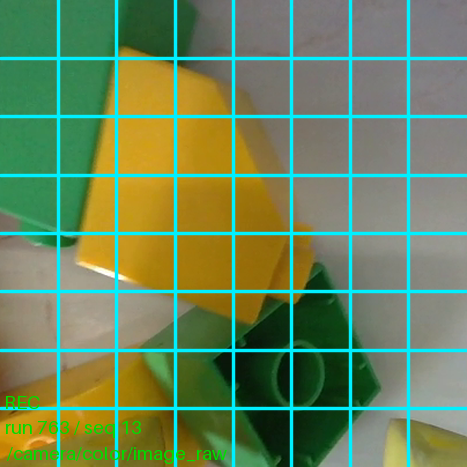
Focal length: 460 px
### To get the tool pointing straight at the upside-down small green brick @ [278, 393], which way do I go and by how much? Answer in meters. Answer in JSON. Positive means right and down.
{"right_m": 0.000, "down_m": -0.017}

